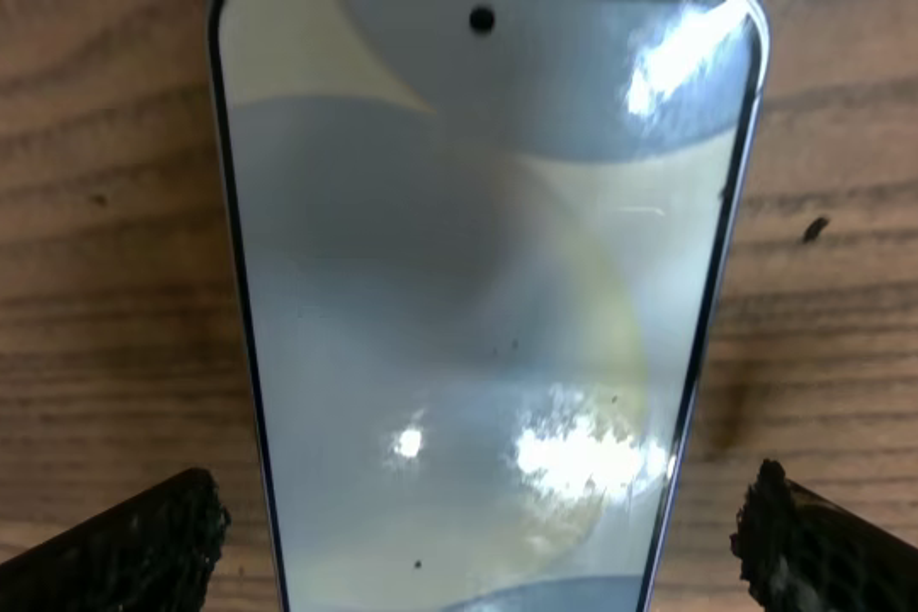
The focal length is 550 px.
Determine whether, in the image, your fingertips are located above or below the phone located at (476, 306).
below
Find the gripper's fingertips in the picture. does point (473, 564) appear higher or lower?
lower
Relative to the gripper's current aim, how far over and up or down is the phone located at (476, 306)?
left: 0.002m, up: 0.034m
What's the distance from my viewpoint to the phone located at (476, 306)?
0.086m
